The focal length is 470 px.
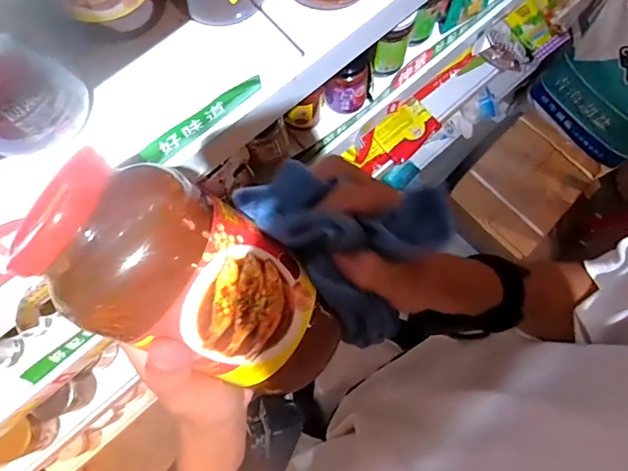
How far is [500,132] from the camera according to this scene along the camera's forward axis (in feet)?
4.369

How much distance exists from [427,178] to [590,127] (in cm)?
47.1

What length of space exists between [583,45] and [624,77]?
0.492 feet

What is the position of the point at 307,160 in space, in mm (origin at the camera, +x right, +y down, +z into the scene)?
(-8, -99, 614)

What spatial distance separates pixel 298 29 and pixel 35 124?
215 mm

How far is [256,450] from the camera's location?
0.343 m

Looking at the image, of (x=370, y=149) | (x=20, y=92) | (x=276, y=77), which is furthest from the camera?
(x=370, y=149)

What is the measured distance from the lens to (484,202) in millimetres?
1275

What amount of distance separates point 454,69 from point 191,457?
92.7 centimetres

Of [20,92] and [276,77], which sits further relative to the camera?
[276,77]

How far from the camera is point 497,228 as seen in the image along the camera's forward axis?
1279mm

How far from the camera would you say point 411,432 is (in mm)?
376

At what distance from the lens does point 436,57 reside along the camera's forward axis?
63.5 centimetres

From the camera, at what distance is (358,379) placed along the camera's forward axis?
20.51 inches

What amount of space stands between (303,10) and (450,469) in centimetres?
36.7

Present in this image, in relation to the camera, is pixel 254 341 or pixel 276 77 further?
pixel 276 77

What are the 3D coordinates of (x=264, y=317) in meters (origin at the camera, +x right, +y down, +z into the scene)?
(-0.025, 0.042, 0.242)

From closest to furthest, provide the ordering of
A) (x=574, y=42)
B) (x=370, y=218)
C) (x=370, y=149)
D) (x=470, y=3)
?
(x=370, y=218) → (x=470, y=3) → (x=370, y=149) → (x=574, y=42)

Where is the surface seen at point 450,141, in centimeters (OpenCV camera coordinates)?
(40.6, -27.9, 136.3)

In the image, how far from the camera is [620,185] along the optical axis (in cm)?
137.0

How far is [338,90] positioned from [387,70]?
0.290 ft

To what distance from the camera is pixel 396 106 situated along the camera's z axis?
0.636 m

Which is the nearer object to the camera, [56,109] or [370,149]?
[56,109]
